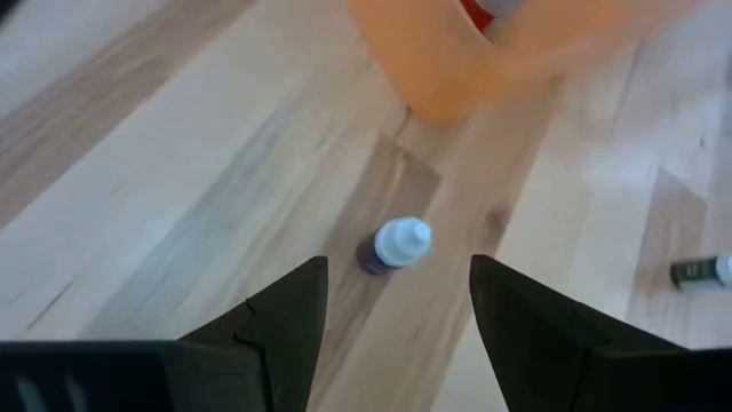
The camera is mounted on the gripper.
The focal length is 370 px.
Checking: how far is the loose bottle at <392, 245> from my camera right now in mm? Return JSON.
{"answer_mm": 137}
